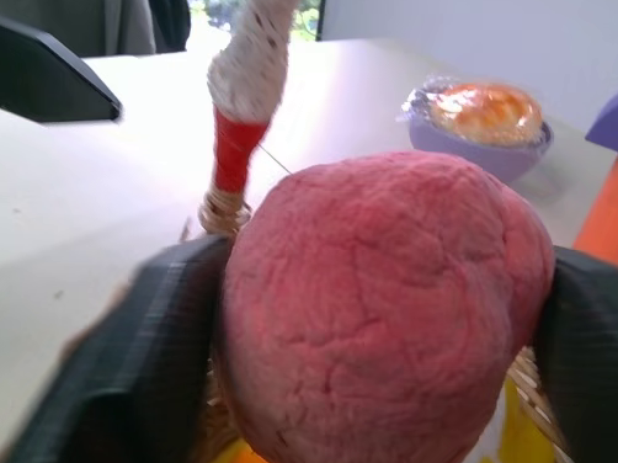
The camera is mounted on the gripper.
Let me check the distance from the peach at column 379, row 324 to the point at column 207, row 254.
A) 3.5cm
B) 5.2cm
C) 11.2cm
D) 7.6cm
A
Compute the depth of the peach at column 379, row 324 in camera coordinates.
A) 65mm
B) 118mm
A
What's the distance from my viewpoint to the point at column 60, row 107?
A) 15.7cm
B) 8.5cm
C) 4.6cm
A
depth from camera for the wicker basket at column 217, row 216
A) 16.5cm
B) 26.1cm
A
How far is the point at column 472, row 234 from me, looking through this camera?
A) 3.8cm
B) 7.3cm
B
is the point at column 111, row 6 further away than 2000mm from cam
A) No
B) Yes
A
